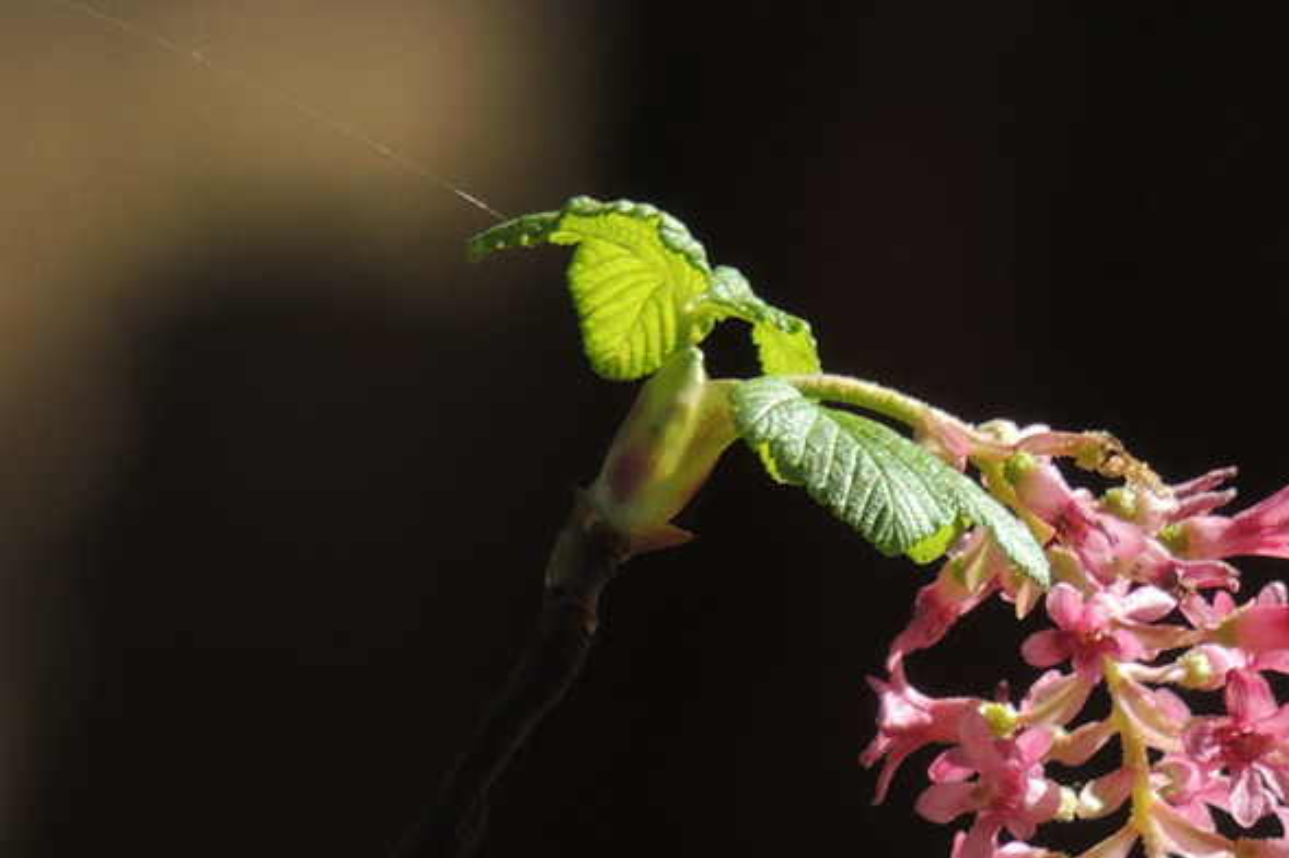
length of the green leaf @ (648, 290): 0.028 m
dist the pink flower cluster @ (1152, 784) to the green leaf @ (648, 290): 0.057 m
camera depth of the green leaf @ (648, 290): 0.218 m
